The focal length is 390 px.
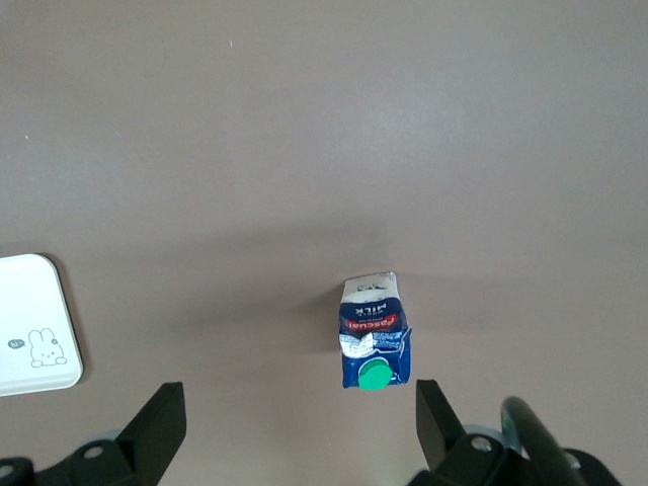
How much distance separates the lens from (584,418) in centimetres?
59.7

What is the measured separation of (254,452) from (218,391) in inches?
4.81

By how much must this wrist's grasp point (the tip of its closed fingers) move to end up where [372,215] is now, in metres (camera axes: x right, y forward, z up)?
(0.075, 0.388, 0.101)

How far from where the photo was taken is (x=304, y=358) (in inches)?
23.69

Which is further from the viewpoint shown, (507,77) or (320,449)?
(320,449)

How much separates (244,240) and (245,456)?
36.4 cm

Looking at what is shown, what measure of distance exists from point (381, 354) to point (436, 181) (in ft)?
0.872

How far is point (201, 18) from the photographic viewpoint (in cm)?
51.1

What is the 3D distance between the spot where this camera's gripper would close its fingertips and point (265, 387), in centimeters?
48.8

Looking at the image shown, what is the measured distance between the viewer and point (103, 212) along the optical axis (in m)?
0.572

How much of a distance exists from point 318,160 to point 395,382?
0.995 ft

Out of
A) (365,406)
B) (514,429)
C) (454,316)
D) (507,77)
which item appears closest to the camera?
(514,429)

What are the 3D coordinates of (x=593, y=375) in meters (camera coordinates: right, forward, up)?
(0.401, 0.582, -0.196)

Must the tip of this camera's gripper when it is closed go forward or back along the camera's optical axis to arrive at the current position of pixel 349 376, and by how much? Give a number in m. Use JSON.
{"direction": "forward", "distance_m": 0.228}

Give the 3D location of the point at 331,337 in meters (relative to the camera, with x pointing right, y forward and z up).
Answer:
(0.008, 0.592, -0.141)

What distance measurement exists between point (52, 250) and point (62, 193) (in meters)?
0.090

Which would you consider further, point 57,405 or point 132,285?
point 57,405

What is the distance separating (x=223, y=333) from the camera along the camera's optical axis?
600 millimetres

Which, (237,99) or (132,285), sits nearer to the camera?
(237,99)

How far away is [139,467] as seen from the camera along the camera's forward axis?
0.375 ft

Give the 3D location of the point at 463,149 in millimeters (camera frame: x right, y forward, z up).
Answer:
(185, 527, 129)

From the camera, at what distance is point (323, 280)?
1.886 feet

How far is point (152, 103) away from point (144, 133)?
1.65 inches

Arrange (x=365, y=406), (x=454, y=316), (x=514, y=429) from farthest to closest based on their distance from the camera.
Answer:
(x=365, y=406)
(x=454, y=316)
(x=514, y=429)

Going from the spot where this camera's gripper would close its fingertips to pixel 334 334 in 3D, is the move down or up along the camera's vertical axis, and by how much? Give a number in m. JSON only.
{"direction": "down", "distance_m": 0.076}

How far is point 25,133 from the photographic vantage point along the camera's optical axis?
555 millimetres

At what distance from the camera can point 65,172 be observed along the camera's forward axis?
563 millimetres
